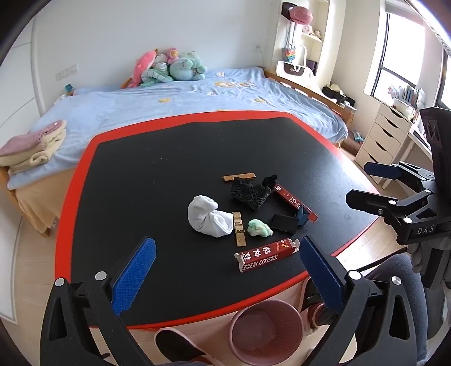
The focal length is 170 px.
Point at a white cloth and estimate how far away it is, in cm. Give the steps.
Location: (205, 219)
Edges: (189, 204), (230, 233)
Size in pixels = √((230 - 189)² + (233 - 204)²) = 50 px
True size ≈ 6.6 cm
Depth = focal length · true size / size in pixels = 170 · 6.6 / 50 = 22.4 cm
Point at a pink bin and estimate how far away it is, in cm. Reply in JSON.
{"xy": [265, 333], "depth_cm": 44.8}
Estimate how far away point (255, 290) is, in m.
0.189
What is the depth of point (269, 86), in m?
1.188
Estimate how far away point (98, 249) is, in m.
0.197
